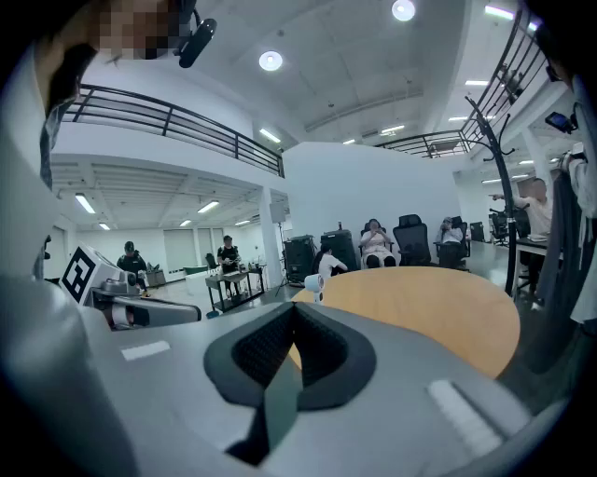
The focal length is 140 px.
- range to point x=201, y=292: 3.46 metres
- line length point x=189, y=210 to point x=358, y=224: 4.53 metres
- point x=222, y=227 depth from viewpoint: 5.35 metres
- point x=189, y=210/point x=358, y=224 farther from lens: point x=189, y=210
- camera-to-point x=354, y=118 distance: 4.04 metres
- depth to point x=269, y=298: 2.22 metres
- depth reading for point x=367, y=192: 2.48 metres
